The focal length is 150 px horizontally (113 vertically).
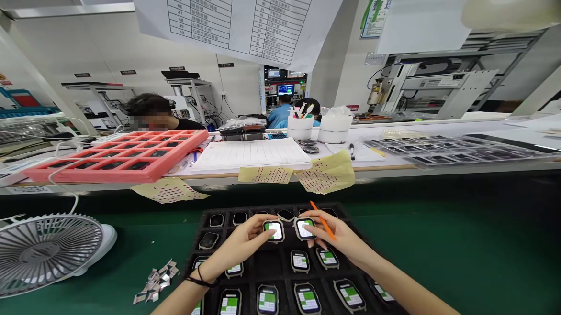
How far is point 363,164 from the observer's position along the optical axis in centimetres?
40.0

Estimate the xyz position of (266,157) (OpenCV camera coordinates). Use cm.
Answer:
(-3.9, 0.1, 40.9)

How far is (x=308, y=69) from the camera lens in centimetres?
22.9

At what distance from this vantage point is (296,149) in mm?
465

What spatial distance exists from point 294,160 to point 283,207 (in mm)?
225

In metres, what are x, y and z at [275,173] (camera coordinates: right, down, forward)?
(-0.013, 0.050, 0.362)

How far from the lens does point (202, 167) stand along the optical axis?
35.3cm

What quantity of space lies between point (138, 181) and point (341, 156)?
43.6 cm

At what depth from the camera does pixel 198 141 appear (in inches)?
20.04

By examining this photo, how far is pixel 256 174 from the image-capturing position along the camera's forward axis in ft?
1.142

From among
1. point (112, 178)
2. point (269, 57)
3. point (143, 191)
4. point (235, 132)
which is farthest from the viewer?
point (235, 132)

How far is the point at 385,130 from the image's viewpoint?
662 millimetres

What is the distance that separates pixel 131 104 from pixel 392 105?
190.9cm

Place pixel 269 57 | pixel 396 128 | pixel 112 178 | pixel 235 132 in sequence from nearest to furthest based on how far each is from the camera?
pixel 269 57, pixel 112 178, pixel 235 132, pixel 396 128

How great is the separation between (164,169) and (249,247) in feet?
0.933

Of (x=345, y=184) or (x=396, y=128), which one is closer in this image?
(x=345, y=184)

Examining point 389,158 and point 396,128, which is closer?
point 389,158

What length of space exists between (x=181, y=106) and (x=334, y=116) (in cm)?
238.2

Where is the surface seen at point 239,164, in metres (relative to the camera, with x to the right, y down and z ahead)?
(-0.103, 0.023, 0.373)

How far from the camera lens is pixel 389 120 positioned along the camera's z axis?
1.161m

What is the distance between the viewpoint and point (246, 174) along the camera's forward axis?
0.340 m

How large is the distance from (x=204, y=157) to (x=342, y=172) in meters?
0.361
